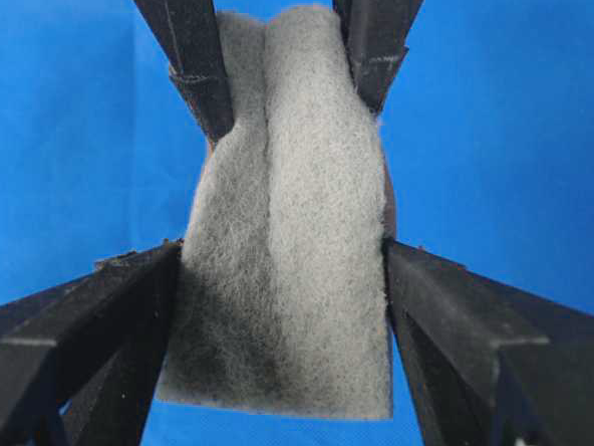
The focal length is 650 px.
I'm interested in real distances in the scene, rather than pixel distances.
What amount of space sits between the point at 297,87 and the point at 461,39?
0.25 m

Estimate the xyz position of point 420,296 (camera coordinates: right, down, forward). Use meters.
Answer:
(0.022, 0.013, 0.118)

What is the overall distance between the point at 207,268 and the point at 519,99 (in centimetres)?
25.5

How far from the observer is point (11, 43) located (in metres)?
0.39

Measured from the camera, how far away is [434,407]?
12.2 cm

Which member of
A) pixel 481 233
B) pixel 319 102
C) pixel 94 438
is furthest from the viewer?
pixel 481 233

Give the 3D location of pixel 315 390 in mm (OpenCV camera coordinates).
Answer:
(4, 38, 148)

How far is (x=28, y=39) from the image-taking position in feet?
1.29

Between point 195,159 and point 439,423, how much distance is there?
254 millimetres

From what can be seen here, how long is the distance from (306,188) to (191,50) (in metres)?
0.04

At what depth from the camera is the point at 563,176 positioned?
0.33 metres

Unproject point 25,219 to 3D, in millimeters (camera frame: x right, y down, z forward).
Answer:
(-143, -2, 342)

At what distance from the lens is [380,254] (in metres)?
0.15

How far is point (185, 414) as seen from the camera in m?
0.29

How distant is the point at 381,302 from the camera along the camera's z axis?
150 millimetres

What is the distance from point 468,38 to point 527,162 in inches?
3.31

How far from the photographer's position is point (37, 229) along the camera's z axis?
0.34 meters

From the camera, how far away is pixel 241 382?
151mm

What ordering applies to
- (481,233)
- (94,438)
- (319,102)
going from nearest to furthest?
1. (94,438)
2. (319,102)
3. (481,233)

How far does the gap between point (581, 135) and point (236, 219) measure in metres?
0.25

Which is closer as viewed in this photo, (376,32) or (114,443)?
(114,443)

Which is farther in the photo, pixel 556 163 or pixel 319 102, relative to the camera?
pixel 556 163

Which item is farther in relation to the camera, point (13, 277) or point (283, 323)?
point (13, 277)
